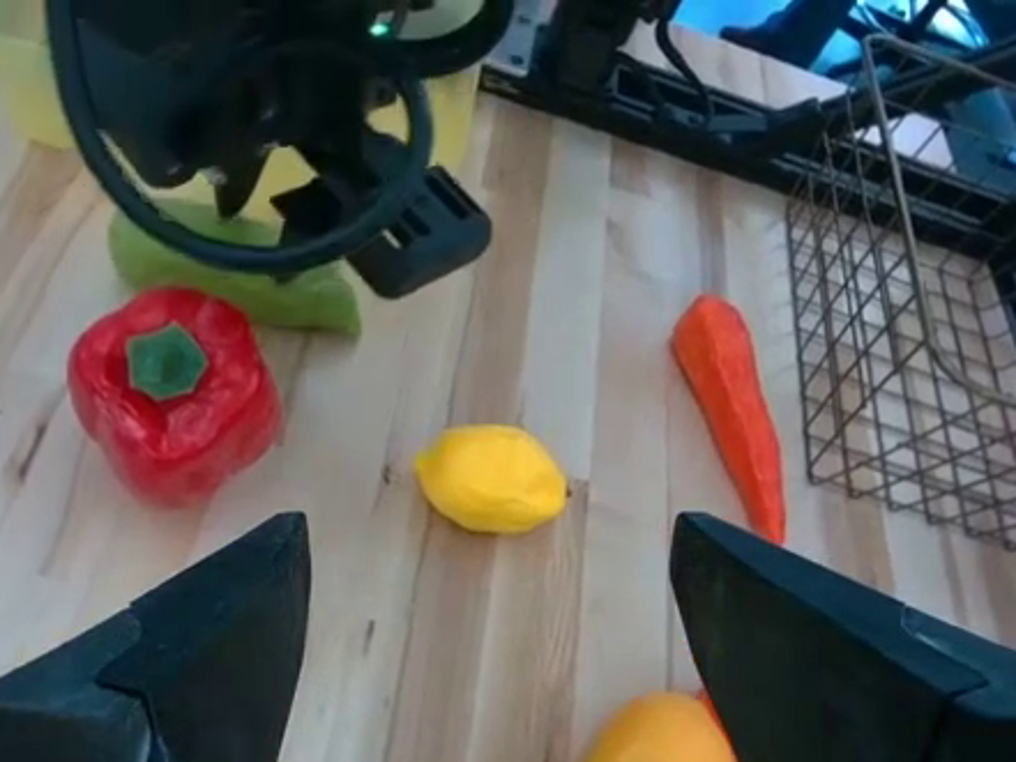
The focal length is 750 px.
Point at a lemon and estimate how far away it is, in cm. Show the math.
Pixel: (491, 479)
Opposite edges: (418, 479), (565, 479)
Size in the image = 565 - 418 = 147 px
Actual size: about 6.7 cm
Depth = focal length * actual size / size in the image = 750 * 6.7 / 147 = 34.2 cm
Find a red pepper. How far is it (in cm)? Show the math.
Pixel: (173, 394)
Opposite edges: (122, 310), (231, 472)
Size in the image = sqrt((231 - 122)^2 + (472 - 310)^2) = 195 px
Actual size: about 7.4 cm
Depth = focal length * actual size / size in the image = 750 * 7.4 / 195 = 28.5 cm
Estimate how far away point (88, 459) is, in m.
0.328
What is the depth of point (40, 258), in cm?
37.5
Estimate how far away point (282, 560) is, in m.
0.089
